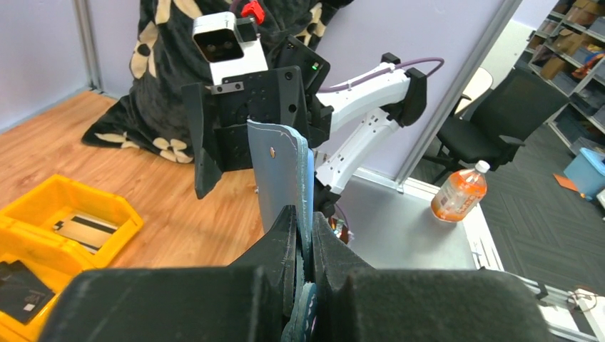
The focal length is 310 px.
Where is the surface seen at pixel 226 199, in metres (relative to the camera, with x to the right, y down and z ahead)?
(-0.199, 0.061, 0.752)

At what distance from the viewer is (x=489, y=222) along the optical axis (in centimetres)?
239.9

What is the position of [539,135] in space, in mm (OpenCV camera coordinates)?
(3195, -543, 4211)

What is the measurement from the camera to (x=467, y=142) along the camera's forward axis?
7.591 ft

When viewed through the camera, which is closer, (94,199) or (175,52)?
(94,199)

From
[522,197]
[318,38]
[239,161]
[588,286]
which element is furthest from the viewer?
[522,197]

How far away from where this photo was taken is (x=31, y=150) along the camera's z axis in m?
0.699

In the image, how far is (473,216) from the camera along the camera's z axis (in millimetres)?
971

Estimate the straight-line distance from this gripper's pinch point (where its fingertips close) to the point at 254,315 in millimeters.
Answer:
116

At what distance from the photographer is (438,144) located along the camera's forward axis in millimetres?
2889

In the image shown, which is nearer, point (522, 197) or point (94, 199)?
point (94, 199)

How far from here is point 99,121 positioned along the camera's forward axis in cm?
80.0

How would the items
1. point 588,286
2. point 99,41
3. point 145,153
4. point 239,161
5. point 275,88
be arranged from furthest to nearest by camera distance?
point 588,286 → point 99,41 → point 145,153 → point 239,161 → point 275,88

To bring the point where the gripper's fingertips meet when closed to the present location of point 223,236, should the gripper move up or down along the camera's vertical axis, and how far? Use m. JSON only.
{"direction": "down", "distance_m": 0.117}

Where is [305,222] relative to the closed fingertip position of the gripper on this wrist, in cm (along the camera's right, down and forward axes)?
(0.0, 0.0, -3.1)

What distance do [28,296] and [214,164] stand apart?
431mm

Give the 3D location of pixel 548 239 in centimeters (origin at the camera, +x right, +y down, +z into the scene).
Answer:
(192.3, 51.9, 243.5)

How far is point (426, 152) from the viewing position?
2793mm

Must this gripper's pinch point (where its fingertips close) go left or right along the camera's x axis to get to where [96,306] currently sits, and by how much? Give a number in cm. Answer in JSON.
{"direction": "left", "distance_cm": 2.1}

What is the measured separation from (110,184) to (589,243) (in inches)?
134.84

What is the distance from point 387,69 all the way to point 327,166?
226 mm

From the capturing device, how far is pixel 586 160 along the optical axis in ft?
10.721

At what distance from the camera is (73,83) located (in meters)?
0.904

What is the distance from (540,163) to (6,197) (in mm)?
4382

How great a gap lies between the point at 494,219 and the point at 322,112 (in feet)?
8.224

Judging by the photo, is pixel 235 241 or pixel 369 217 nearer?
pixel 235 241

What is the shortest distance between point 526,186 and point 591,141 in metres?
1.687
